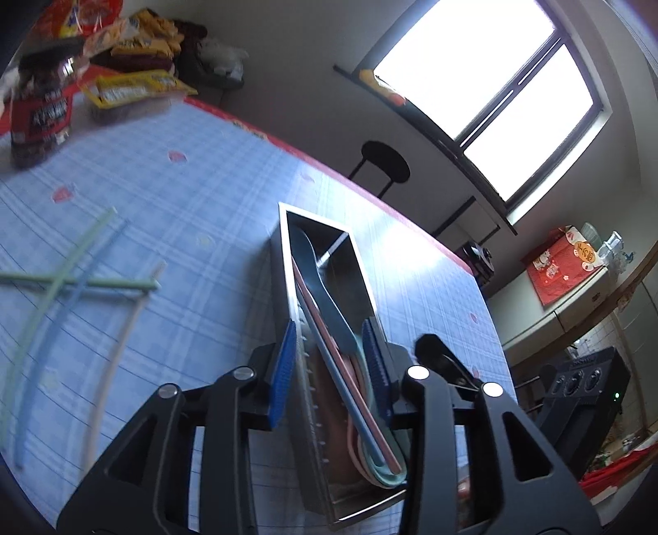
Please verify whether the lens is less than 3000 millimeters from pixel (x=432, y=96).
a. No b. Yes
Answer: b
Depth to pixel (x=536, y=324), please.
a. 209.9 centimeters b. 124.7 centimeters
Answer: b
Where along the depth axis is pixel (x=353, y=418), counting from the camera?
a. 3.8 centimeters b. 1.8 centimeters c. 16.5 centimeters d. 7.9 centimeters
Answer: c
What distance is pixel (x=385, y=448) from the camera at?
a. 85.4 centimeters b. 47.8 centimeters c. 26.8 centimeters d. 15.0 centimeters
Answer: d
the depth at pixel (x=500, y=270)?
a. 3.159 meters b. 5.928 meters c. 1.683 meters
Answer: c
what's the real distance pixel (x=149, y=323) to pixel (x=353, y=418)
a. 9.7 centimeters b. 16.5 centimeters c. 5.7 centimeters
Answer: b
